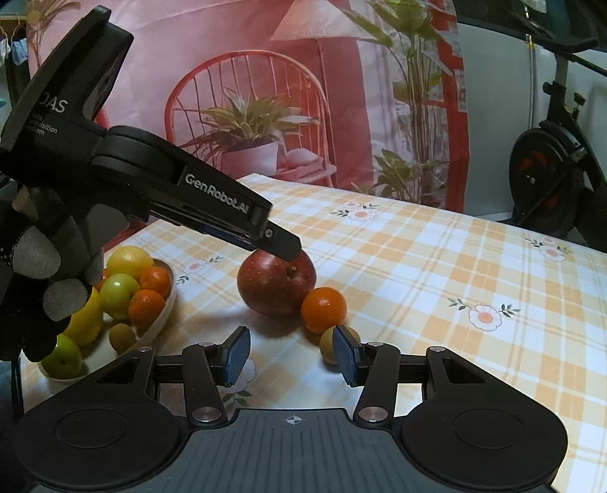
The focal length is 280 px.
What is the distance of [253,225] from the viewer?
0.437 ft

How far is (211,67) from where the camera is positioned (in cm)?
51.8

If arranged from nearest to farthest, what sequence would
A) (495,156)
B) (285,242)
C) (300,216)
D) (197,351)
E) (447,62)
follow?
(197,351), (285,242), (300,216), (447,62), (495,156)

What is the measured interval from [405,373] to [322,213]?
0.33m

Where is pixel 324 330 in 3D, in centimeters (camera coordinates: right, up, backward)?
(2.5, -4.7, -20.2)

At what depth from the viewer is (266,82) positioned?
568 mm

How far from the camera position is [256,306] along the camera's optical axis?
0.22 meters

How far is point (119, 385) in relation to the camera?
0.06 m

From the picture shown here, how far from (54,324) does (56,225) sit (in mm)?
61

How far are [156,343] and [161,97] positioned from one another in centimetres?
57.5

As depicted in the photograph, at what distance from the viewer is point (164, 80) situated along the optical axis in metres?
0.51

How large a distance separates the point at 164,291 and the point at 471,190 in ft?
4.54

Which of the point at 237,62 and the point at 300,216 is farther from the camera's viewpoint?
the point at 237,62

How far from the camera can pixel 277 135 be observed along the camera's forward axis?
64.6 centimetres

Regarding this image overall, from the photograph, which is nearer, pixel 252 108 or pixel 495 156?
pixel 252 108

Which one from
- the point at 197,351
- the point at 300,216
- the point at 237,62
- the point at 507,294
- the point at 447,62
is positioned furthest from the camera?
the point at 447,62

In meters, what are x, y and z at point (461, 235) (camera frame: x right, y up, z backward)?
(0.205, 0.035, -0.293)

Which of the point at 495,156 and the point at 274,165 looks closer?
the point at 274,165

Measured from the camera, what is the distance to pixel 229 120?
0.60 m

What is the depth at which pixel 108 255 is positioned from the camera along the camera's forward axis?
42.5 centimetres

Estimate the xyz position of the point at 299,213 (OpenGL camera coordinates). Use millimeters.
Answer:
(12, 76, -413)

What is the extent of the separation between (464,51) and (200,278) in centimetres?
138.0

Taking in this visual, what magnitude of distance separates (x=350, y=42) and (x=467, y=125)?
0.47 meters
